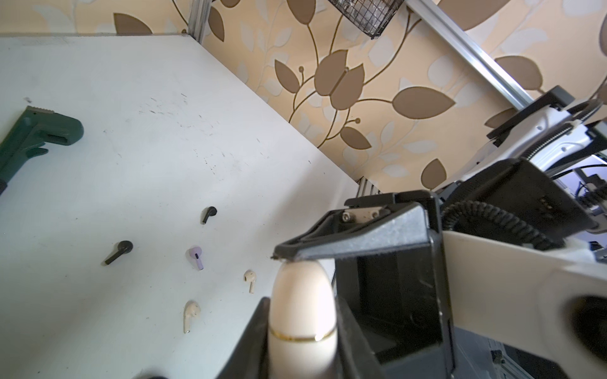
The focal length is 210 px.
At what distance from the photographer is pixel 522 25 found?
451 millimetres

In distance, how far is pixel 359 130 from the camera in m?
0.69

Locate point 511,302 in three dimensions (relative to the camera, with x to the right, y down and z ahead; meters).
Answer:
(0.098, 0.050, 0.099)

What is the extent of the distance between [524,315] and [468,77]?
2.015 ft

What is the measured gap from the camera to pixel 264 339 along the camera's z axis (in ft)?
0.24

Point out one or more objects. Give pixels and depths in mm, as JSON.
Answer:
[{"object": "cream-white charging case", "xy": [303, 324], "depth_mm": 63}, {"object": "table", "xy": [131, 98], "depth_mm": 423}]

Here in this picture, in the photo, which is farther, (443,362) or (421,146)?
(421,146)

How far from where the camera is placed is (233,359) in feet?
0.21

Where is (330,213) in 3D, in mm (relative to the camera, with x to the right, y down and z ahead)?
(19, 16, 146)

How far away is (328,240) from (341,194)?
0.54 meters

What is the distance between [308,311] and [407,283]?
0.09 meters

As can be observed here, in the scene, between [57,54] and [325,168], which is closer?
[57,54]

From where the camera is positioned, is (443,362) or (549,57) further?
(549,57)

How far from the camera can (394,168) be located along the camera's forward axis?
0.70m

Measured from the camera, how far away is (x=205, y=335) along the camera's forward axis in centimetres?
27.8

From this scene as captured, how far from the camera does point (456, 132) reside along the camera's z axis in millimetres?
591

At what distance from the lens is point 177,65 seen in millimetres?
554

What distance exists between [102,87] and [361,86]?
1.982 feet
